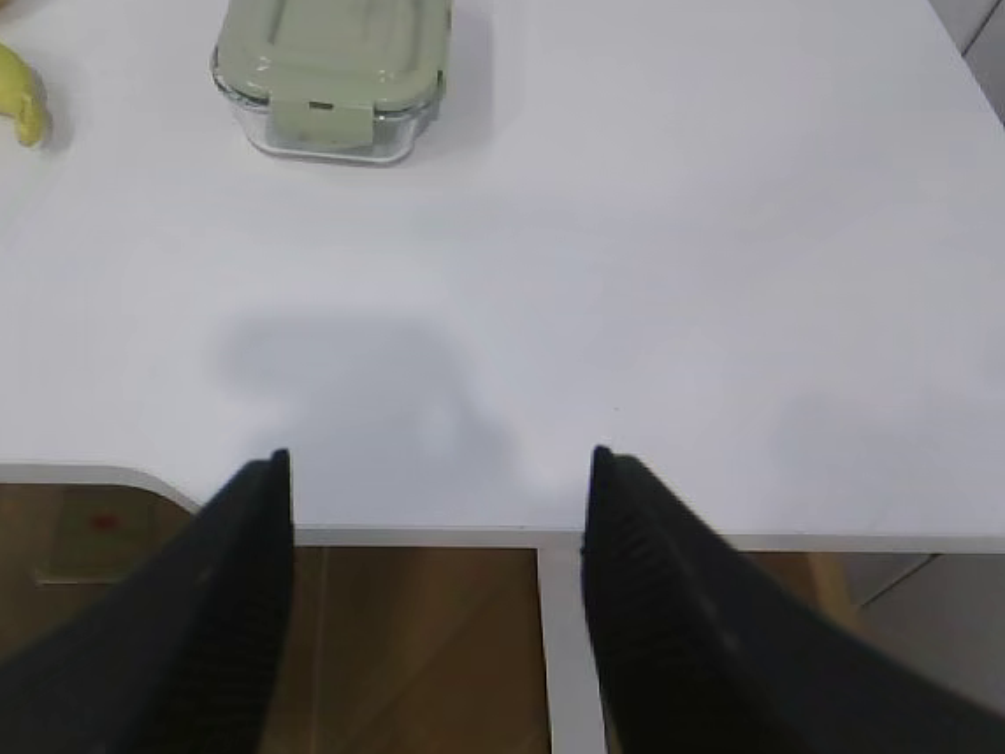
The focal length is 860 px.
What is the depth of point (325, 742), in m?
1.119
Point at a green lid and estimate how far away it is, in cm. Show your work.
Position in the image: (334, 32)
Opposite edges: (218, 44), (447, 44)
Size in the image = 447 − 218 = 229 px
Physical size ≈ 10.3 cm
Distance from the camera = focal length × physical size / size in the image = 860 × 10.3 / 229 = 38.7 cm
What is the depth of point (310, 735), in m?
1.123
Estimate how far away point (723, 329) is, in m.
0.388
